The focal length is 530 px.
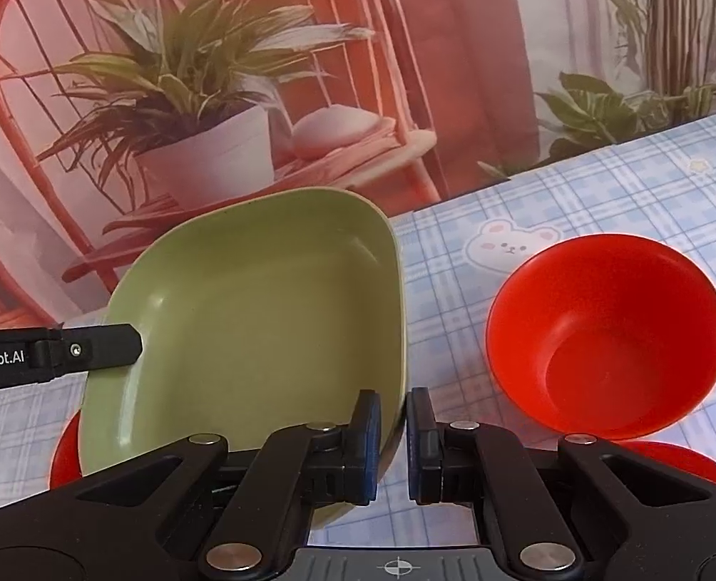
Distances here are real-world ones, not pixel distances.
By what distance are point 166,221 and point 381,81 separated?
274mm

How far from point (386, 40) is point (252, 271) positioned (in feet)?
1.057

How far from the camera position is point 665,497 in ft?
0.220

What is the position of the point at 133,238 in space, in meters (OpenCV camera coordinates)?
(-0.258, -0.058, 0.571)

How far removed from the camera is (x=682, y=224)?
30.3cm

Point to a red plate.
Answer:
[695,466]

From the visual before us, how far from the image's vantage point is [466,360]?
0.983ft

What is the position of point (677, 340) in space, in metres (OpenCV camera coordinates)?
(0.162, 0.026, 0.235)

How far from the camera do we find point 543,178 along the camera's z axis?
382 mm

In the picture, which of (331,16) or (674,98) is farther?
(674,98)

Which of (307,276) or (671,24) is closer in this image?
(307,276)

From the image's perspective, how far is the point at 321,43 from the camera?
438 millimetres

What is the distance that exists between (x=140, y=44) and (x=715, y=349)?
18.89 inches

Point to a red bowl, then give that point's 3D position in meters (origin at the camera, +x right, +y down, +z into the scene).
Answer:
[606, 341], at (0.136, 0.029, 0.269)

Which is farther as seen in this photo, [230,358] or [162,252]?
[162,252]

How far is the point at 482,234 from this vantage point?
1.189 ft

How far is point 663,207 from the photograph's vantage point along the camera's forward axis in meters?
0.319

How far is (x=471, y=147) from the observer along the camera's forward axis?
1.797 ft

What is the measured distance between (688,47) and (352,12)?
1.204ft
